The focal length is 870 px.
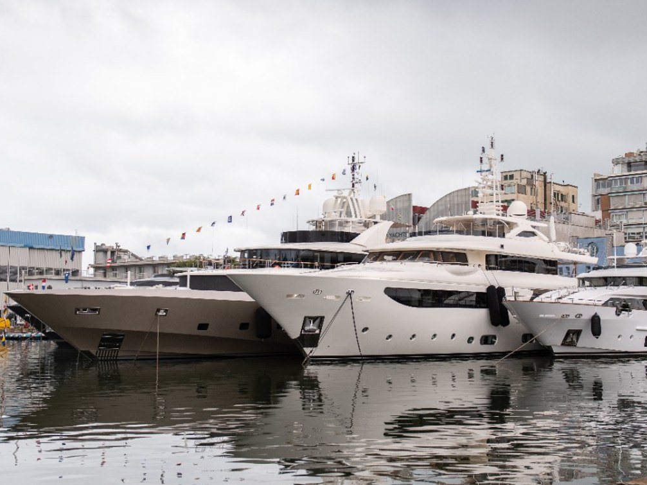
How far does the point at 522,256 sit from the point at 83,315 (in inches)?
729

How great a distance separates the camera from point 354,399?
68.3 ft

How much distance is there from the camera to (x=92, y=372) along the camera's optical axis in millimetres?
28951

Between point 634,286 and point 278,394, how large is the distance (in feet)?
71.9

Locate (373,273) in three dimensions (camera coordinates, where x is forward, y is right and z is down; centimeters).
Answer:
(3168, 182, 112)

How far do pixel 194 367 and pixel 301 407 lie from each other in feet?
38.0

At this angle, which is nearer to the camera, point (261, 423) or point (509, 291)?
point (261, 423)

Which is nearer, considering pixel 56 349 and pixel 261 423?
pixel 261 423

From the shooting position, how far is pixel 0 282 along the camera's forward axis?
241 feet

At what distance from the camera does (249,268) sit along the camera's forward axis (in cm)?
3623

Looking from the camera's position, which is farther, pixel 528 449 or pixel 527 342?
pixel 527 342

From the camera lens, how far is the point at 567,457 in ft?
43.7

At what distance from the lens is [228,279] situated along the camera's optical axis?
3409 centimetres

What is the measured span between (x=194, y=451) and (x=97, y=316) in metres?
18.8

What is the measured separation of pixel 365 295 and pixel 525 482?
1901 centimetres

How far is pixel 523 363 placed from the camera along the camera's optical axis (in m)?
33.1

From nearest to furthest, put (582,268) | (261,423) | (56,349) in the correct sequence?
(261,423) → (56,349) → (582,268)

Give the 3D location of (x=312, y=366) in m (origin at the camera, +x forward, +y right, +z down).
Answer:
(30.05, -0.37, 4.28)

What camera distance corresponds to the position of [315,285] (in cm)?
2991

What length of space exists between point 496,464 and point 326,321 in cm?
1784

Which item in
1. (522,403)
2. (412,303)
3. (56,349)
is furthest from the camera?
(56,349)

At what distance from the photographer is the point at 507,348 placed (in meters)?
36.2

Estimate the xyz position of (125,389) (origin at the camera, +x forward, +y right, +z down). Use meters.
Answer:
(23.32, -5.28, 3.93)
